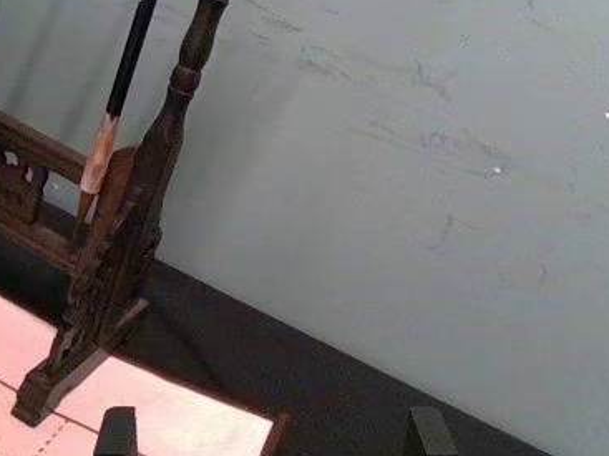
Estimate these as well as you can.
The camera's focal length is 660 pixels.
**Question:** Please tell me the depth of the surface at (274, 201) as seen from the camera. Answer in a sentence.
**Answer:** It's about 41.6 cm away.

**Question:** Range to the surface at (428, 276)? Tell me briefly.
**Answer:** 41.0 cm, roughly.

**Question:** which of the surface at (98, 246) and the surface at (555, 354) does the camera see from farther away
Tell me briefly.
**Answer:** Looks like the surface at (555, 354).

**Question:** Find the distance between the surface at (428, 276) and the surface at (555, 354). Answer in a sentence.
**Answer:** My estimate is 8.9 cm.

**Question:** What is the depth value of the surface at (417, 140)? Tell me briefly.
**Answer:** Depth: 38.8 cm.

**Question:** Which has more distance from the camera: the surface at (563, 35) or the surface at (198, 43)? Tell me briefly.
**Answer:** The surface at (563, 35), by depth.

